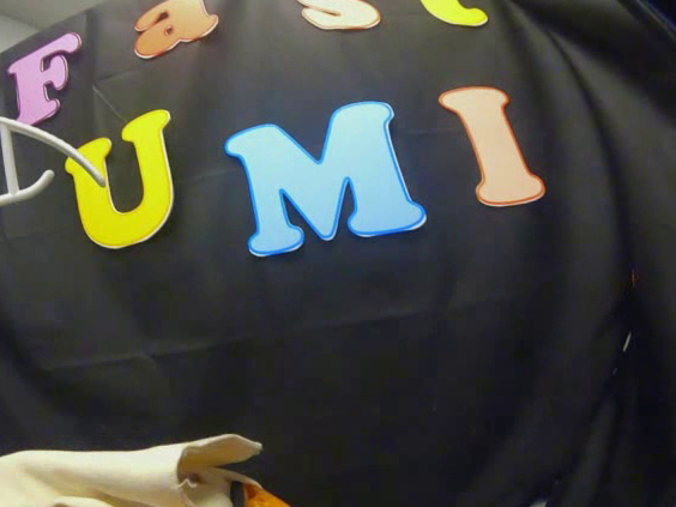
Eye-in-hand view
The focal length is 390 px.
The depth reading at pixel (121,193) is 72.5 cm.
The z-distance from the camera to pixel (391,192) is 74.7 cm.
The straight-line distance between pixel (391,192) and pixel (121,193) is 56.1 cm.
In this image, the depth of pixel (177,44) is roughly 73.7 cm.
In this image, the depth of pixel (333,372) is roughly 73.4 cm.
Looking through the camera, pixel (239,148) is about 73.4 cm away.
